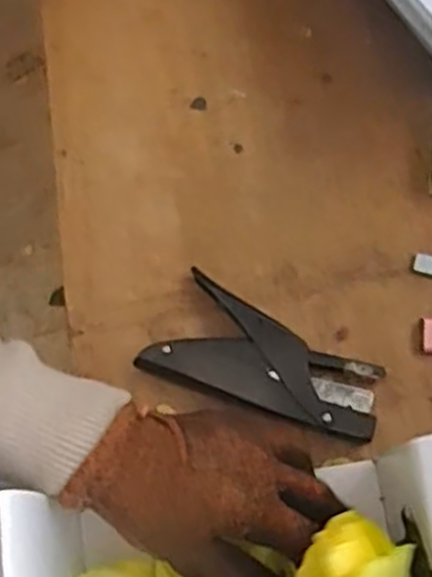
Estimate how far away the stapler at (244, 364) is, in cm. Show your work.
Edges: (180, 339), (370, 440)
Physical size ≈ 13.7 cm
Size in pixels = √((370 - 180)² + (440 - 339)²) = 215 px
Focal length ≈ 770 px
Distance from the camera = focal length × physical size / size in pixels = 770 × 13.7 / 215 = 49.1 cm
